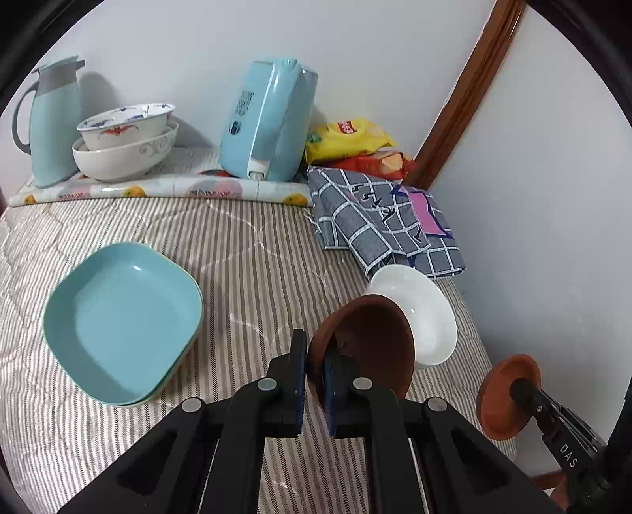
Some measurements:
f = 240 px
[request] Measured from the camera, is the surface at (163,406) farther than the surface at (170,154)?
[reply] no
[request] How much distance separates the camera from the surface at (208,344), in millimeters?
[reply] 204mm
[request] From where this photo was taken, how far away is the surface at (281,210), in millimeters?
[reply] 355mm
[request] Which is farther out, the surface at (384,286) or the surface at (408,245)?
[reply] the surface at (408,245)
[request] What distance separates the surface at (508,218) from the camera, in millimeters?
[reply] 377mm
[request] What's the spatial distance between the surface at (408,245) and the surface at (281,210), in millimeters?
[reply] 202mm
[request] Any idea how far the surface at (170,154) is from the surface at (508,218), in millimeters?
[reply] 697mm
